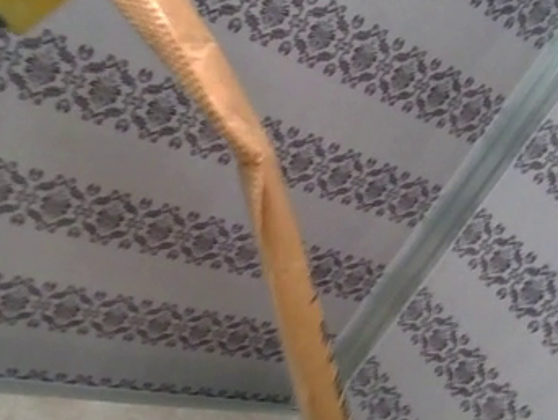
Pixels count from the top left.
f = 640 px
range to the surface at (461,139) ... 81 cm
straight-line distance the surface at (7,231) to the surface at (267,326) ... 37 cm
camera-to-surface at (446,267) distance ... 87 cm
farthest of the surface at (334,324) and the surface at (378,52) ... The surface at (334,324)
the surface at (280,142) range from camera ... 72 cm
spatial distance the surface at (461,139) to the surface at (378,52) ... 19 cm
